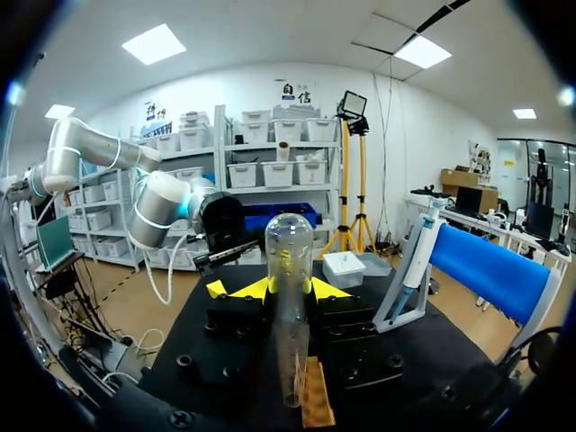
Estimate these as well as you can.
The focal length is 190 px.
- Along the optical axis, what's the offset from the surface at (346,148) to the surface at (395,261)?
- By about 0.45 metres.
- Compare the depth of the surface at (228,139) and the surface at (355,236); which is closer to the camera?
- The surface at (228,139), I think.
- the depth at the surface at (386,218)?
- Depth: 2.51 metres.
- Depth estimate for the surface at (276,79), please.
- I'd estimate 2.01 metres.
